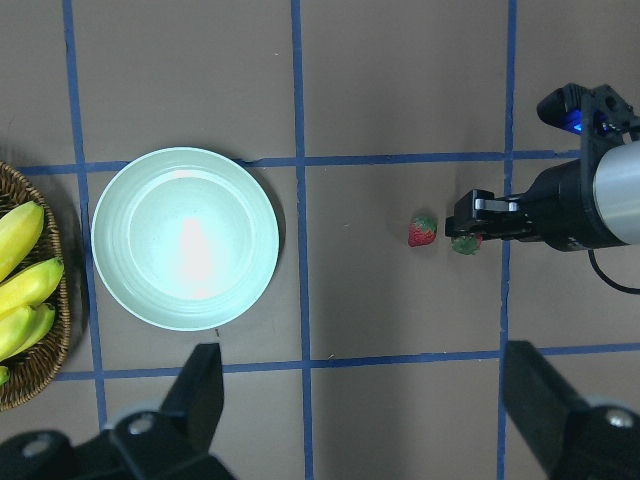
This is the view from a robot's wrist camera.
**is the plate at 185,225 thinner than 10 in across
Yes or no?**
yes

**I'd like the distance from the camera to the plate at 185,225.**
513 mm

